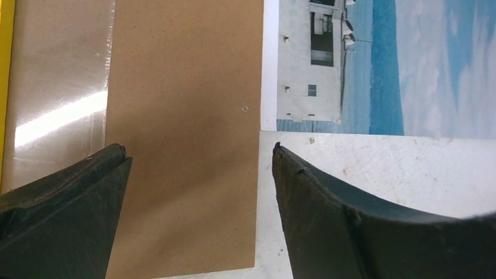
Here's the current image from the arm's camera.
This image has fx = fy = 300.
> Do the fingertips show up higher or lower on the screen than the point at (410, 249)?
In the photo, the fingertips appear higher than the point at (410, 249).
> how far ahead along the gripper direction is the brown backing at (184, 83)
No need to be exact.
7 cm or so.
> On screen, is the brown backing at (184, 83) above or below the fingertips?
In the shot, the brown backing at (184, 83) is above the fingertips.
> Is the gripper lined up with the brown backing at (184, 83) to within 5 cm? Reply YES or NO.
YES
